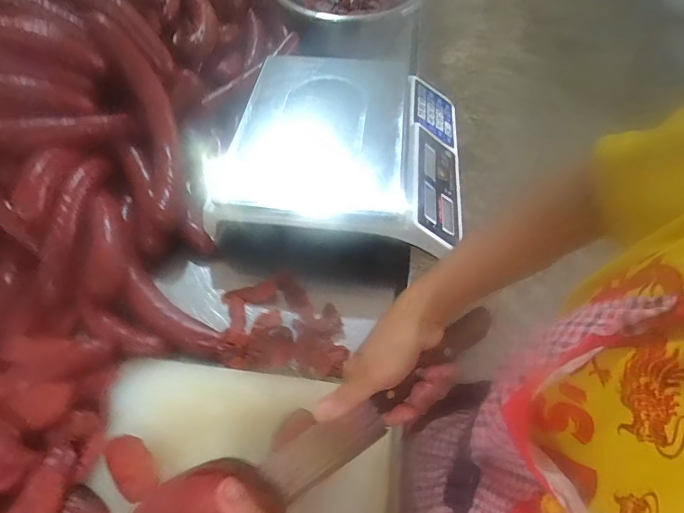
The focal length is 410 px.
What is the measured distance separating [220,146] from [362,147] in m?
0.231

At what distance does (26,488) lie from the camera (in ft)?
1.142

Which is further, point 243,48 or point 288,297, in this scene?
point 243,48

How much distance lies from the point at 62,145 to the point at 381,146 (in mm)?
414

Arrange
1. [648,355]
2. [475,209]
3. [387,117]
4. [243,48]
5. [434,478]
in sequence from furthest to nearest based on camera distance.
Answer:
1. [475,209]
2. [243,48]
3. [387,117]
4. [434,478]
5. [648,355]

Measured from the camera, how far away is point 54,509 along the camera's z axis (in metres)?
0.354

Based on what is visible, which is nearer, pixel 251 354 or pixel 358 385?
pixel 358 385

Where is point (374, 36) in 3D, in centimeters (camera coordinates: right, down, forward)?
(6.4, -43.2, 81.6)

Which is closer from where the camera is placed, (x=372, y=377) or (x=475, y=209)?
(x=372, y=377)

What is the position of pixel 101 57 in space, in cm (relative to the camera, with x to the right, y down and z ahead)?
(-31.9, -26.4, 55.0)

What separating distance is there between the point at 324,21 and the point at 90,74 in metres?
0.415

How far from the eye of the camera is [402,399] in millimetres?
344

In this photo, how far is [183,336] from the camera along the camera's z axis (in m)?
0.463

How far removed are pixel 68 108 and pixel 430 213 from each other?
48.9 centimetres

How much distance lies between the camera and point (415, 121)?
0.614 meters

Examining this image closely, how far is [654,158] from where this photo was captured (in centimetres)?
28.1

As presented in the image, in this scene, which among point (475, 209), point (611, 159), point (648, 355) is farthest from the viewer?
point (475, 209)

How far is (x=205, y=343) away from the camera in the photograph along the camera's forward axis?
18.04 inches

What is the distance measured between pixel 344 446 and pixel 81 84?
55.4cm

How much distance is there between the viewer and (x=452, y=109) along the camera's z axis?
72.0 centimetres

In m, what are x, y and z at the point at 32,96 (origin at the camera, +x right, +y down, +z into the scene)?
(-0.385, -0.198, 0.515)

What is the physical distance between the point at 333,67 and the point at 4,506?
2.144 ft

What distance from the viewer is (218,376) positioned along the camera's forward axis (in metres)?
0.438
